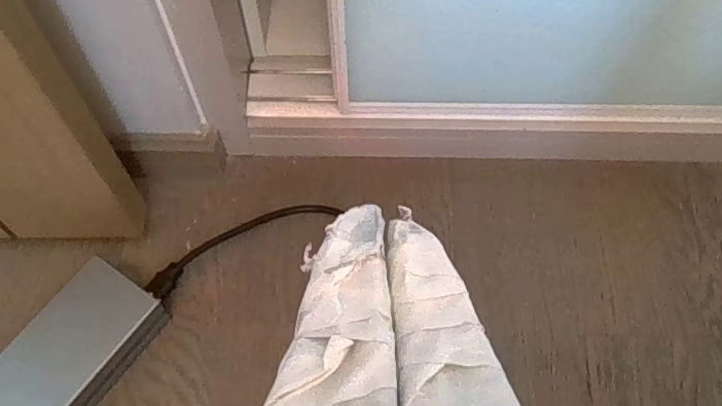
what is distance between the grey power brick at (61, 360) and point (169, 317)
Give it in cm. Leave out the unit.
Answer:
12.6
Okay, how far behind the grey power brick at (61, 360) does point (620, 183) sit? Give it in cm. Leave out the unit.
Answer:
17.2
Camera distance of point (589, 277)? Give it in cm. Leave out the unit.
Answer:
78.5
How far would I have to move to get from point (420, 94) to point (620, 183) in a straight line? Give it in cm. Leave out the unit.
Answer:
27.2
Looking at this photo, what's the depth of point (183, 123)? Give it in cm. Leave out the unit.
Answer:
77.3
